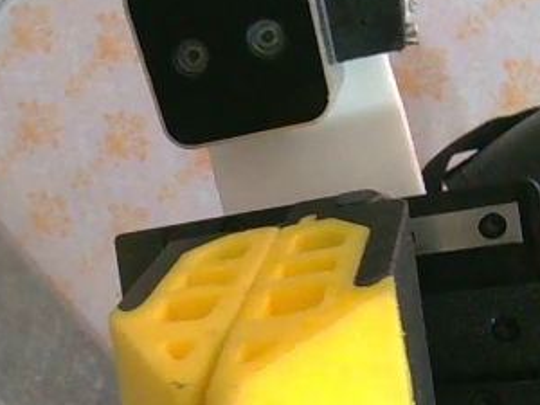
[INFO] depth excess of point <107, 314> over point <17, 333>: 5.2 in
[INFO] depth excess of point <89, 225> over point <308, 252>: 23.8 in
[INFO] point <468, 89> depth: 25.5 in
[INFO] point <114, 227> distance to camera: 28.8 in
